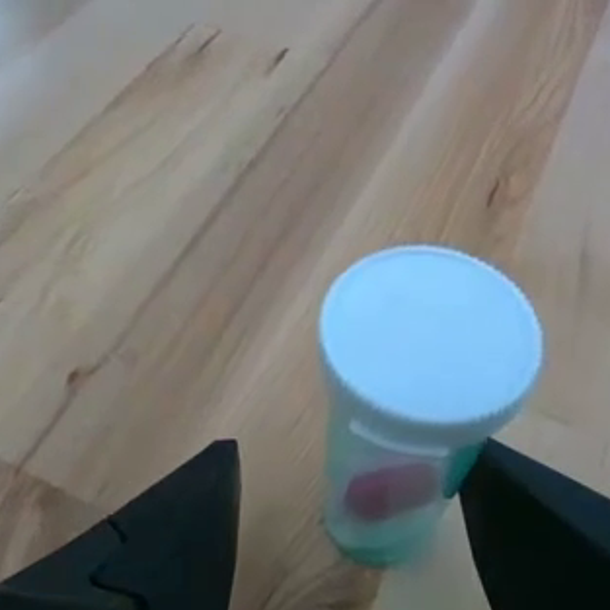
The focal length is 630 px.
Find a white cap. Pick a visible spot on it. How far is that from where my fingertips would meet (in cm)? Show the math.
Where the fingertips would meet: at (349, 467), depth ≈ 11.0 cm
White cap: at (419, 371), depth ≈ 7.3 cm
Ahead = object depth - fingertip depth = 7.3 - 11.0 = -3.7 cm
Right of the fingertips ≈ 0.5 cm
Down from the fingertips ≈ -1.7 cm
Distance = sqrt(ahead^2 + right^2 + down^2) = sqrt((-3.7)^2 + 0.5^2 + (-1.7)^2) = 4.1 cm
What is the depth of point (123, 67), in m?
0.21
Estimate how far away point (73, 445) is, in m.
0.14
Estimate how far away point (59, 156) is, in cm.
18.7
